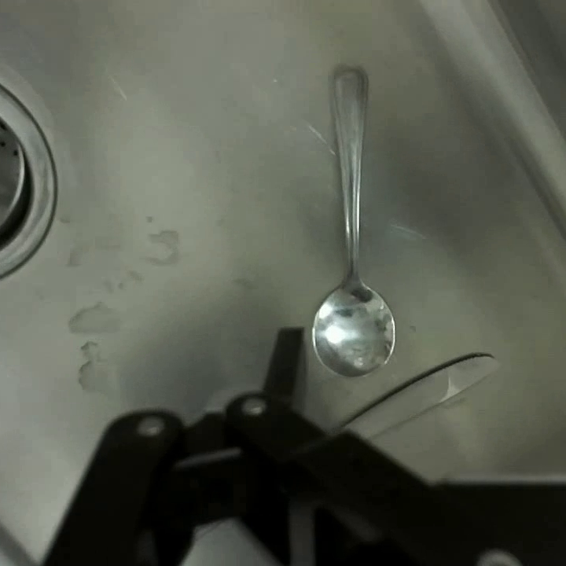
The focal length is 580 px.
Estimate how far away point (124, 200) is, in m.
0.301
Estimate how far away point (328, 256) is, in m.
0.307
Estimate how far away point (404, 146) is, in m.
0.294
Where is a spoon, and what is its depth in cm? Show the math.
Position in the image: (355, 325)
Endpoints: (353, 67), (353, 376)
Span in the image = 376 − 67 = 309 px
Physical span ≈ 16.2 cm
Distance = focal length × physical span ÷ span in the image = 580 × 16.2 ÷ 309 = 30.4 cm
